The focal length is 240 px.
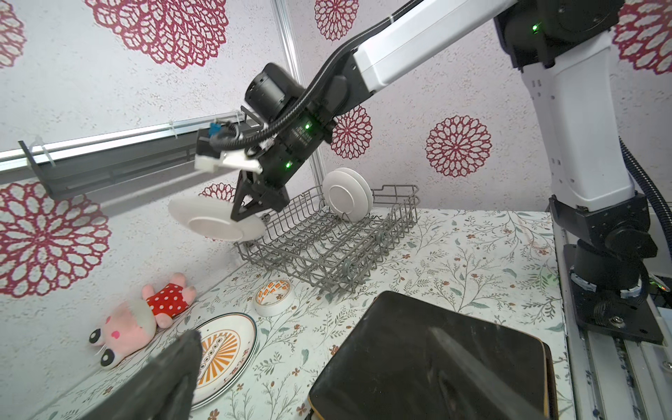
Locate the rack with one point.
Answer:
(396, 218)

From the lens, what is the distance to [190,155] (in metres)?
0.576

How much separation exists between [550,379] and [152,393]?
1.179 ft

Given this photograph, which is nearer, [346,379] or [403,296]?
[346,379]

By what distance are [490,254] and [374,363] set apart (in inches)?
14.67

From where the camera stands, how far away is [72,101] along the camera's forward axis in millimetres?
490

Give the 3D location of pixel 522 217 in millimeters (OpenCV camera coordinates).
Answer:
(519, 23, 588)

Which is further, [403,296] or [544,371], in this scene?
[403,296]

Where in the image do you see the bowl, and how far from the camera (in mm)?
(274, 296), 544 mm

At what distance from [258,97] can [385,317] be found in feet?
1.160

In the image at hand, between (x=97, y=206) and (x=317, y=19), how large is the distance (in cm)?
82.5

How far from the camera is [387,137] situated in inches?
31.98

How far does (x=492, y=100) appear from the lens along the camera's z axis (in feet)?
1.993

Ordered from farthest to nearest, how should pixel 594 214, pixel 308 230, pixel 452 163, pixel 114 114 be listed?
1. pixel 308 230
2. pixel 452 163
3. pixel 114 114
4. pixel 594 214

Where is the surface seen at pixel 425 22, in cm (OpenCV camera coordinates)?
(12.8, -20.5, 27.5)

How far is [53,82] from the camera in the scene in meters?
0.468

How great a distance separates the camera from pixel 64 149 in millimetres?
468

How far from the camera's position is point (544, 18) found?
24.8cm

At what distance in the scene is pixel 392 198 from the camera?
0.873 m
